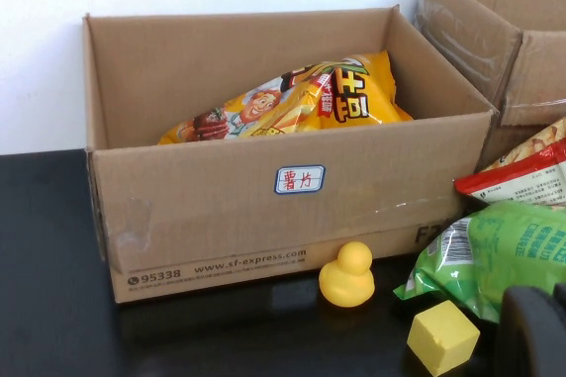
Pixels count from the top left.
Q: Could you estimate how far the yellow cube at x=441, y=335 is from the camera? Roughly is fine.
A: 0.45 metres
Q: For the yellow cube at x=441, y=335, is its width over 0.09 metres? True or false?
A: False
Q: Please tell me the depth of the green bag at x=534, y=253 as seen from the camera. Roughly is fine.
A: 0.43 metres
